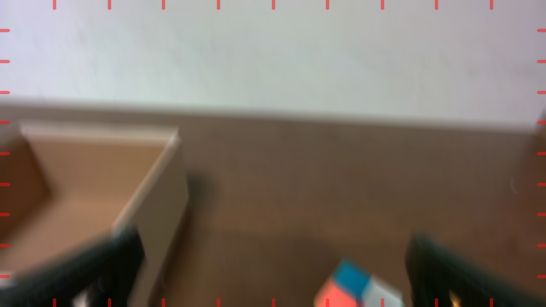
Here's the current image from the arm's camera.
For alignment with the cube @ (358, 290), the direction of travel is right.
